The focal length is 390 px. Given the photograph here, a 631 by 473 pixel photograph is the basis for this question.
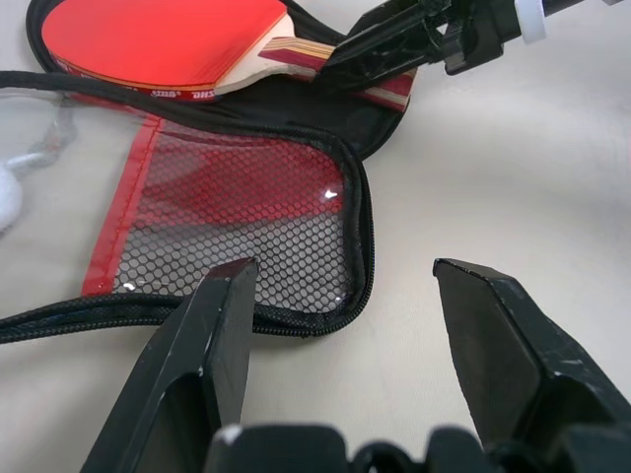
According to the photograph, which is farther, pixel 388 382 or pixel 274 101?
pixel 274 101

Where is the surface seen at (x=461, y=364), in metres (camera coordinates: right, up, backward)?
(0.033, -0.029, -0.089)

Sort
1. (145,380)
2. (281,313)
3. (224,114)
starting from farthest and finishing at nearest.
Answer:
(224,114), (281,313), (145,380)

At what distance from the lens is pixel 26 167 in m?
0.195

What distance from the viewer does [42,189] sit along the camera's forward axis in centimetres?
19.0

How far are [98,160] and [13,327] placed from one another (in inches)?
4.41

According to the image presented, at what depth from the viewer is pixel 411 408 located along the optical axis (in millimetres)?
145

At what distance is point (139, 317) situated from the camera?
0.136 metres

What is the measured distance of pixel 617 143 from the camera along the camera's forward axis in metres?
0.246

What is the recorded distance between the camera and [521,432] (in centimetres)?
6.7

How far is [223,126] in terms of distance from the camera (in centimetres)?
20.2

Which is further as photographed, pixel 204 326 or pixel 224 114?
pixel 224 114

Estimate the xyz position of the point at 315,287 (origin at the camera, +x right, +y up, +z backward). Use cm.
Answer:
(0.0, -2.1, -16.6)

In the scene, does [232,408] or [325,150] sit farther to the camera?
[325,150]

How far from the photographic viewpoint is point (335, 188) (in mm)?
195

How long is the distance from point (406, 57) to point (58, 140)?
18.9 cm

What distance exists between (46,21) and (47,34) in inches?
0.65

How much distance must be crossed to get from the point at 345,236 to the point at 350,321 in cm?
4.4

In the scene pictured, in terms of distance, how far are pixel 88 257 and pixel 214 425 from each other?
139 mm

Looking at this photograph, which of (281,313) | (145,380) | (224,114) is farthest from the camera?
(224,114)

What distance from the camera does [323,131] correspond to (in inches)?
8.06

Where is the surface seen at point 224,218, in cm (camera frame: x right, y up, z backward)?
(-4.2, 0.9, -17.7)

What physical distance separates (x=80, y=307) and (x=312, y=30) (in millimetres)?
236
